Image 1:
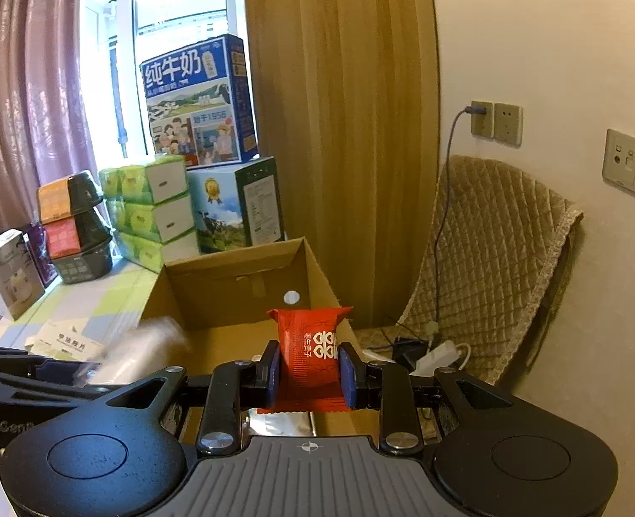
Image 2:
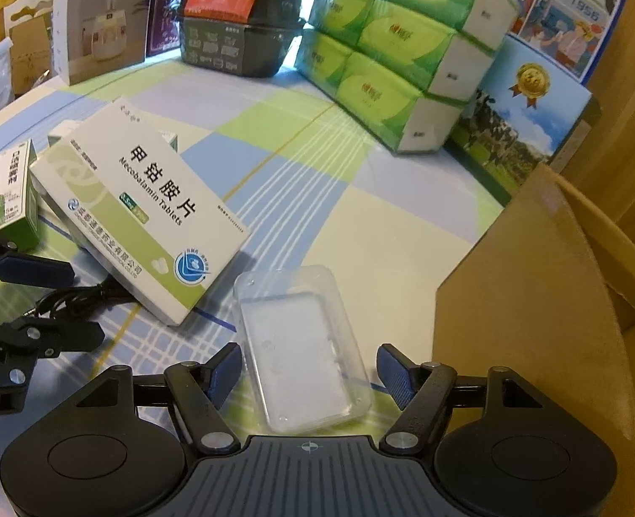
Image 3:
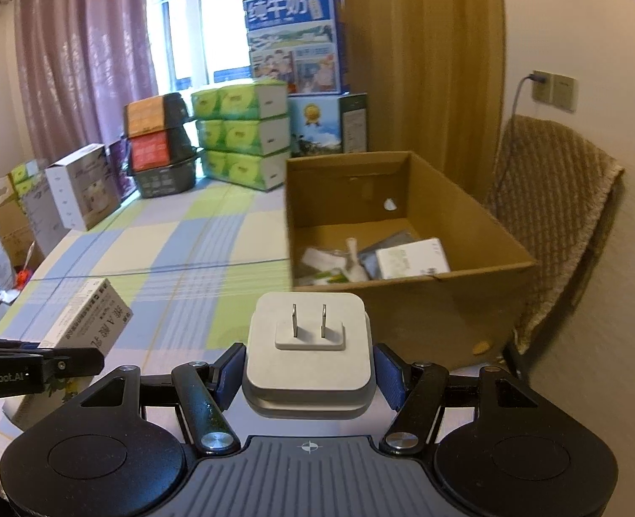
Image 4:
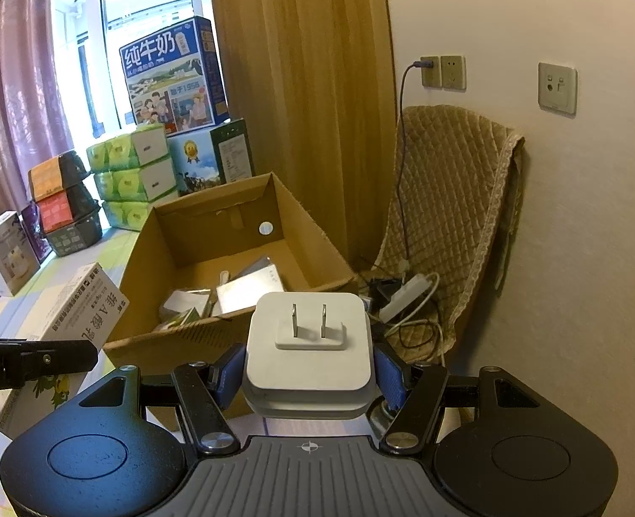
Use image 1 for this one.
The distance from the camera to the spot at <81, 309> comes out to 54.5 cm.
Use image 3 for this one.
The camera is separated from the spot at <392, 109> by 79.3 cm.
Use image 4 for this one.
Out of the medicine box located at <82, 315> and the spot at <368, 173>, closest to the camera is the medicine box located at <82, 315>.
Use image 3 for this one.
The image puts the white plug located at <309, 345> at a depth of 12.4 cm.
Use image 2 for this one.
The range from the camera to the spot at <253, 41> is 34.6 cm.
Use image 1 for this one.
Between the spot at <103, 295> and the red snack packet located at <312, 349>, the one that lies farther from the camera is the spot at <103, 295>.
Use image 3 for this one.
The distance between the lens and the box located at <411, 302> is 23.2 cm.
